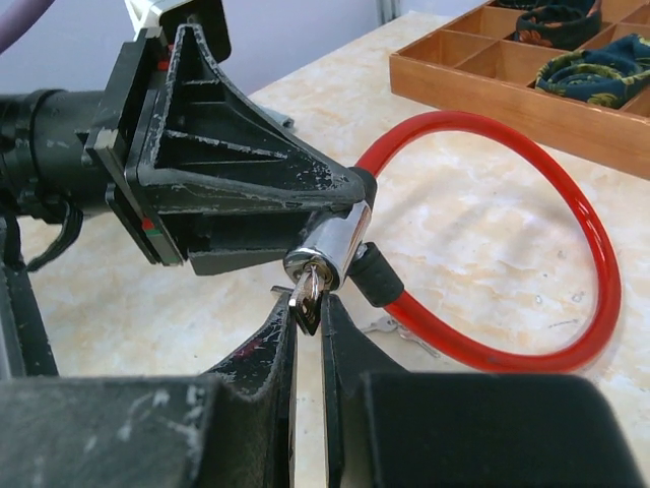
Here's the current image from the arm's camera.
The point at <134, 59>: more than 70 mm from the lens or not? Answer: yes
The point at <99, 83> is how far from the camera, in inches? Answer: around 20.3 in
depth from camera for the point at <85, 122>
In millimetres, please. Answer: around 164 mm
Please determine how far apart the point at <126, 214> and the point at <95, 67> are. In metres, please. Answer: around 0.469 m
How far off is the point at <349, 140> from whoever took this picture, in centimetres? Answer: around 45.2 cm
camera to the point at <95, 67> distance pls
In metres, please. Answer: around 0.505 m
